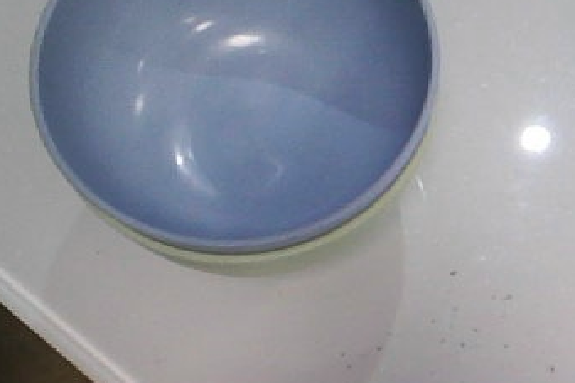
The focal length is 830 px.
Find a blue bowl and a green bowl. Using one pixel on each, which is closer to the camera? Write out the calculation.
Blue bowl: at (238, 73), depth: about 33.9 cm
Green bowl: at (280, 257), depth: about 26.9 cm
Depths: 26.9 < 33.9
Closer: green bowl
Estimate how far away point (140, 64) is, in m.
0.317
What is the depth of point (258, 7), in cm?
33.0
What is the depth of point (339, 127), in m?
0.332
